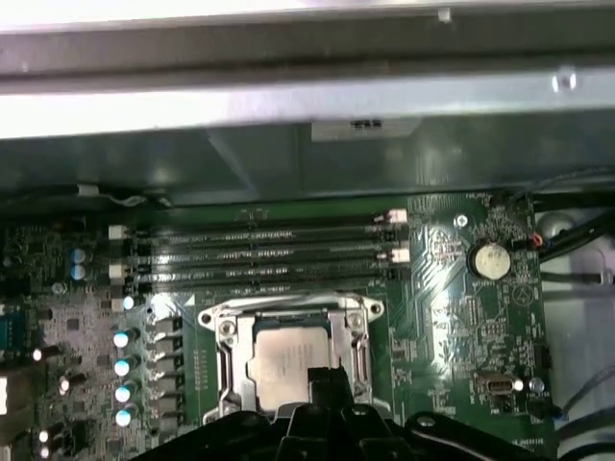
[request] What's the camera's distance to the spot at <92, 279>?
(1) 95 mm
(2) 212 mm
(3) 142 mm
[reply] (2) 212 mm
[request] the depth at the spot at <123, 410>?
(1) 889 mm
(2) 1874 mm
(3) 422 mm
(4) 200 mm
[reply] (4) 200 mm
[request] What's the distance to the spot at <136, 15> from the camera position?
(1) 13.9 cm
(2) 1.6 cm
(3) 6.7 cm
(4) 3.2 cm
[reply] (3) 6.7 cm
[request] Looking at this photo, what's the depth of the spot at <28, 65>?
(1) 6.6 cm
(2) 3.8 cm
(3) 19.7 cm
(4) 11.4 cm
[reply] (1) 6.6 cm
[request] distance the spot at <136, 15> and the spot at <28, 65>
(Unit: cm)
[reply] 2.1 cm.
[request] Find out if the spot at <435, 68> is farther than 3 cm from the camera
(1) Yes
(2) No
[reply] (1) Yes
